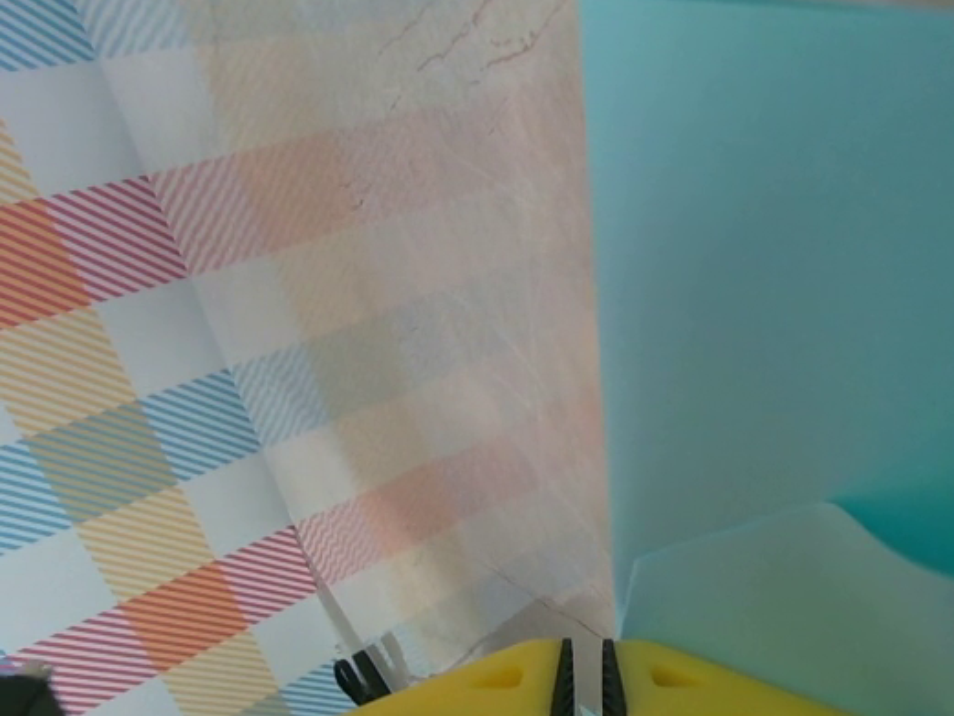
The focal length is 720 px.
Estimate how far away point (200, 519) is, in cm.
67.3
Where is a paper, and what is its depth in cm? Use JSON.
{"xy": [885, 226], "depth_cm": 4.5}
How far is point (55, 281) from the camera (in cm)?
56.7
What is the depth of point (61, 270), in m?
0.567
